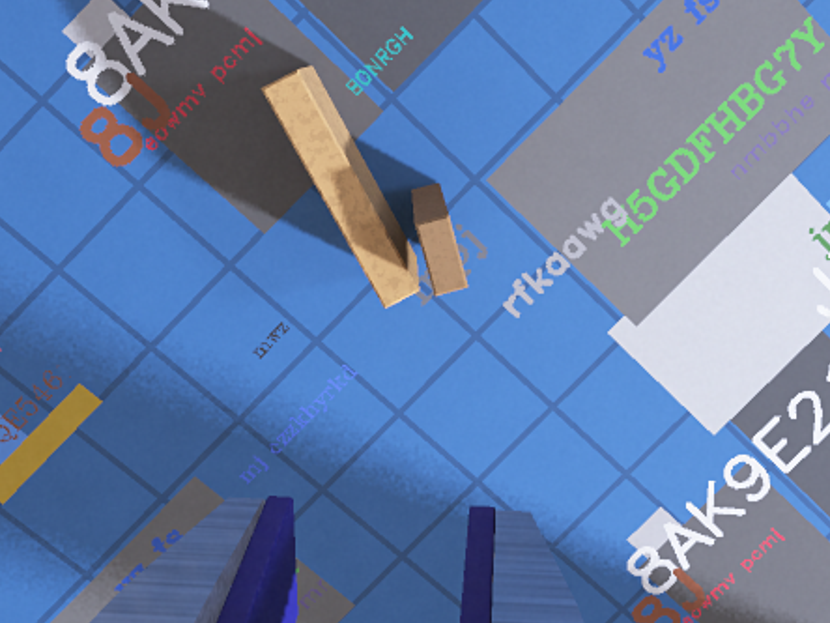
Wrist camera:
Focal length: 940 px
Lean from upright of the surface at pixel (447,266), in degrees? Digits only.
90
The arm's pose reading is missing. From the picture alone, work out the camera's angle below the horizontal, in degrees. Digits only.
74
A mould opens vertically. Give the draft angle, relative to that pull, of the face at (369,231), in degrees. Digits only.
89
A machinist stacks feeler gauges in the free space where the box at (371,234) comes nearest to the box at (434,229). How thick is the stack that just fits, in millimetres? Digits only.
5
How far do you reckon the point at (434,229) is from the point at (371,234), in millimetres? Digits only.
25
